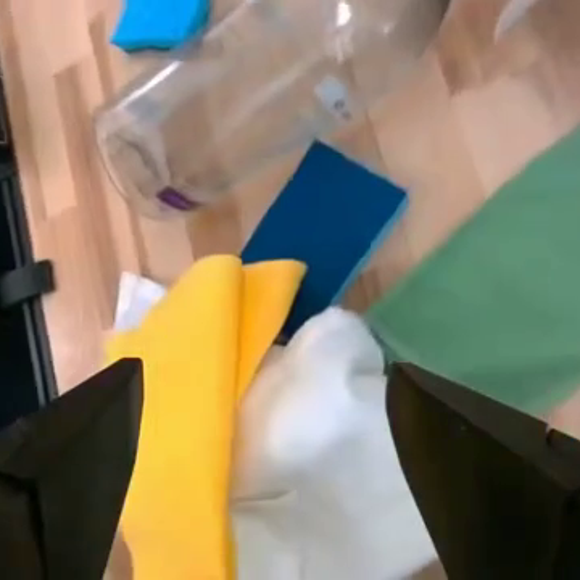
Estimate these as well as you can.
Operator: How far are the gripper fingertips from the white cloth at 329,524?
[A] 18.3 cm
[B] 38.4 cm
Robot: A
Operator: Is the blue sponge at 335,210 on the left or right of the gripper as seen in the photo?
[A] right
[B] left
Robot: A
Operator: Please tell me the depth of the blue sponge at 335,210 as seen from the camera.
[A] 54.7 cm
[B] 29.8 cm
Robot: B
